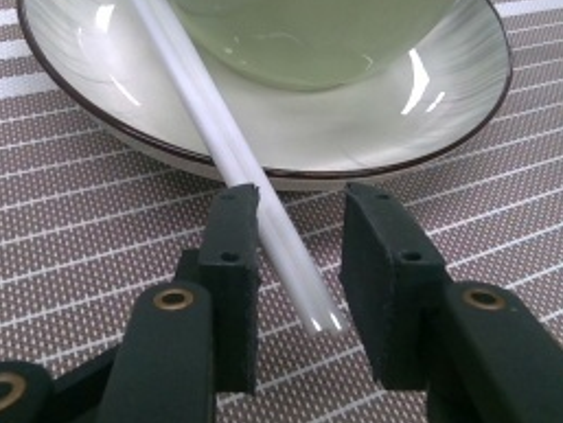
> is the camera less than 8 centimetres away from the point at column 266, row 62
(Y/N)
N.
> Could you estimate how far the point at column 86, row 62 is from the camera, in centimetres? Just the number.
16.6
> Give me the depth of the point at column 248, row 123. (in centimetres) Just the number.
16.9
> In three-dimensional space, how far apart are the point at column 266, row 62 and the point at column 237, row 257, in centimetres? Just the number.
10.1
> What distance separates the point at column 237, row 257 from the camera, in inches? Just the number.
2.9
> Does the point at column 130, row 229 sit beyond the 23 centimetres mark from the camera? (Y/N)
N.
